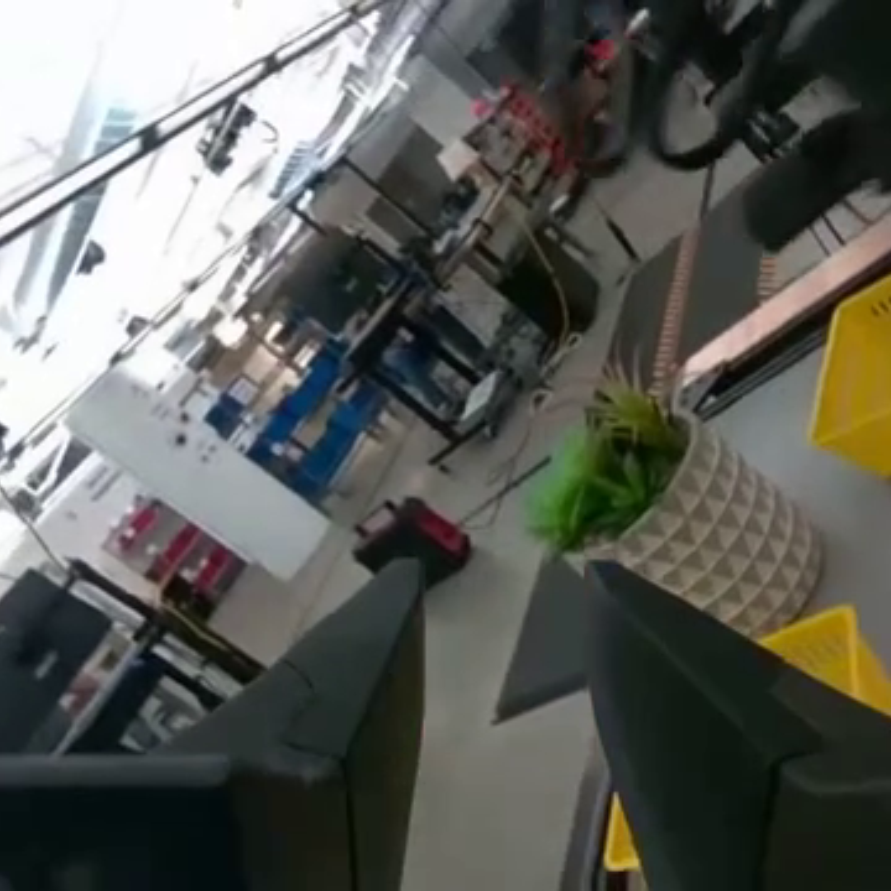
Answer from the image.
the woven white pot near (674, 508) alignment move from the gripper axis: 5.3 inches to the right / 5.5 inches down
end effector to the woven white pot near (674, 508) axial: 13.6 inches
